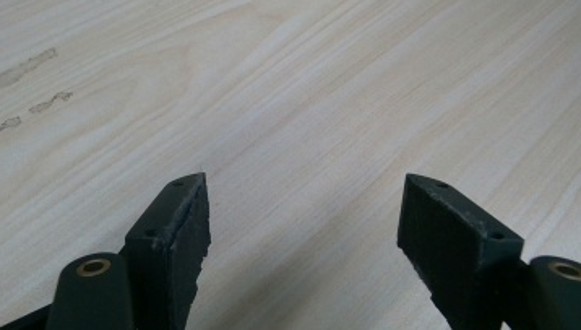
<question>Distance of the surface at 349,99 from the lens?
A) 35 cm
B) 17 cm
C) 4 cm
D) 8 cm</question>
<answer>B) 17 cm</answer>
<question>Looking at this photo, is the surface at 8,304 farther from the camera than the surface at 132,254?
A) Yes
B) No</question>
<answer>A) Yes</answer>
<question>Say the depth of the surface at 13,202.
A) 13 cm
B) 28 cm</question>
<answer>A) 13 cm</answer>
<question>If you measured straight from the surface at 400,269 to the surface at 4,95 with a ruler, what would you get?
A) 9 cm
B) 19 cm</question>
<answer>B) 19 cm</answer>
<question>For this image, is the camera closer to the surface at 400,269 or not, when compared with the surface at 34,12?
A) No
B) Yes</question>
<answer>B) Yes</answer>
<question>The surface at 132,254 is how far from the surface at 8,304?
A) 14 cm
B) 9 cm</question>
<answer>B) 9 cm</answer>
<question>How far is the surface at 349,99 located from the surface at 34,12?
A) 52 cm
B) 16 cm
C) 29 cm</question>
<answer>B) 16 cm</answer>
